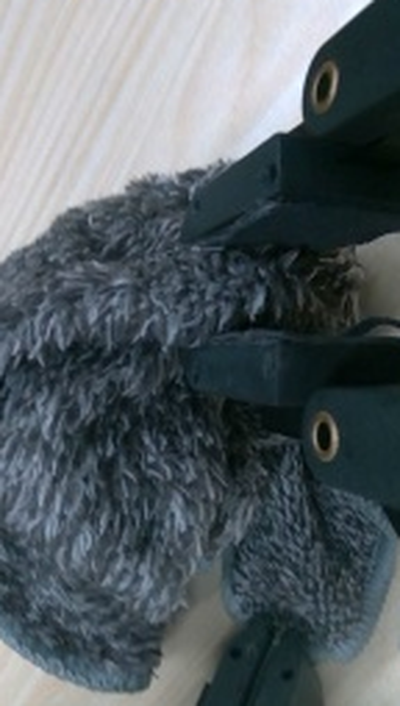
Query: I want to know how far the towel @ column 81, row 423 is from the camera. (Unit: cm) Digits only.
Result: 10.0
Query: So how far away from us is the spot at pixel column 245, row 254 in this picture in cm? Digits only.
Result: 9.3
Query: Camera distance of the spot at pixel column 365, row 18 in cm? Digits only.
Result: 6.3
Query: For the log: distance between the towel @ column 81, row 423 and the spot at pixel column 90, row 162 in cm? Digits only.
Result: 13.5
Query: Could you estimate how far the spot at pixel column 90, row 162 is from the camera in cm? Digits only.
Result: 20.8
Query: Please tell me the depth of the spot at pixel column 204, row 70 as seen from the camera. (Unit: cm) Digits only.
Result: 18.4
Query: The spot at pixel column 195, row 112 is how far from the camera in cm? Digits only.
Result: 18.5
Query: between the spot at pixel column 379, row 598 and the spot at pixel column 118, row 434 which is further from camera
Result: spot at pixel column 379, row 598
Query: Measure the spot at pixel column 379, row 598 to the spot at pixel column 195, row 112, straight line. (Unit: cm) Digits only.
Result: 14.5
